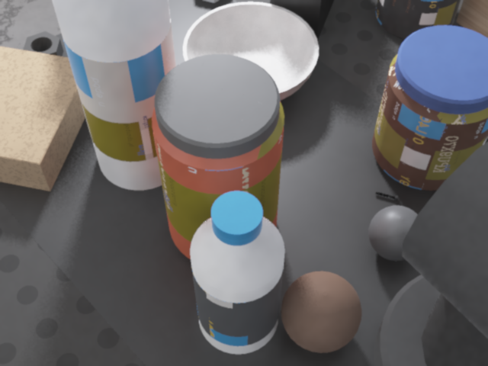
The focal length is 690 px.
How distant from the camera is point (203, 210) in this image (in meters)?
0.467

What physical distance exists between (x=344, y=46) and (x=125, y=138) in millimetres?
266

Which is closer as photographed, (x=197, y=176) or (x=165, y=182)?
(x=197, y=176)

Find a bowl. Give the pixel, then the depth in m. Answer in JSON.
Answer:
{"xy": [258, 40], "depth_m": 0.672}

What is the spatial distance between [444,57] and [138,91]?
23.0cm

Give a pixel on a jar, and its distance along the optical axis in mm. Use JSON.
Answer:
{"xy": [216, 139], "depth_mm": 416}

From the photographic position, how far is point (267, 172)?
454mm

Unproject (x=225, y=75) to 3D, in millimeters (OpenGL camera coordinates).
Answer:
(-12, 70, -447)

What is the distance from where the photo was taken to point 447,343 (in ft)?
1.366

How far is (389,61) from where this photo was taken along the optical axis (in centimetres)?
67.0

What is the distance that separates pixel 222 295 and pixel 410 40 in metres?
0.250

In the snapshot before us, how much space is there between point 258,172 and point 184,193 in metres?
0.053

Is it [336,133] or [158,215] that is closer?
[158,215]

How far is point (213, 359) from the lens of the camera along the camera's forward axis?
0.496 m

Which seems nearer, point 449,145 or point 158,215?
point 449,145

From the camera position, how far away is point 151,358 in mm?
496

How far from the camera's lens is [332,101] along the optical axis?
64.0 cm

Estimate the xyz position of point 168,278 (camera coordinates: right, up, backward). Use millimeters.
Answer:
(-59, -74, -533)

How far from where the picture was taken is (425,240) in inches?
13.99
